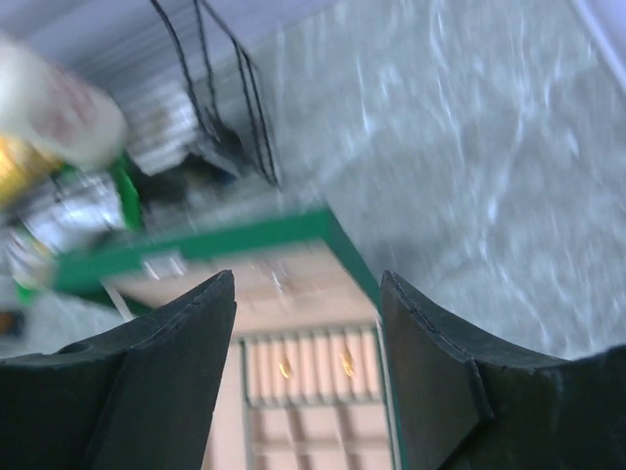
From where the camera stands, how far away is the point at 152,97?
433mm

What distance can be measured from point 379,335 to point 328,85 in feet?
1.052

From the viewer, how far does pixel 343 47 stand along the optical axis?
0.502 meters

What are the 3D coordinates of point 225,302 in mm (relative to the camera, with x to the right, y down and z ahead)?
(-33, 24, 133)

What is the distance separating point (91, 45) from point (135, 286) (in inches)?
14.55

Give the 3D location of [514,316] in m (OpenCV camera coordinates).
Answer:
(0.195, 0.085, 0.387)

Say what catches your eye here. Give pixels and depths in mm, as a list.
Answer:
- box [293,323]: 387 mm

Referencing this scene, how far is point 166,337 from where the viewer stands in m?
0.085

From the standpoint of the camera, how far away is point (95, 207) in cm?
44.2

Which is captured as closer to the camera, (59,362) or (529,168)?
(59,362)

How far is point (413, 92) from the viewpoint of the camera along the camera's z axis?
461mm

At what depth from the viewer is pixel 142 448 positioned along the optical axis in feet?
0.249

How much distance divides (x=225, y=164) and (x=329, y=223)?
0.909 ft

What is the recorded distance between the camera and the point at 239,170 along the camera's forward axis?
19.70 inches

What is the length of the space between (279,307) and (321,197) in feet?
0.533

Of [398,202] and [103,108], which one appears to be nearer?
[103,108]

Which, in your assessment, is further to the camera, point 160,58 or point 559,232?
point 160,58

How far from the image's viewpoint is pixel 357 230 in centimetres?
45.3
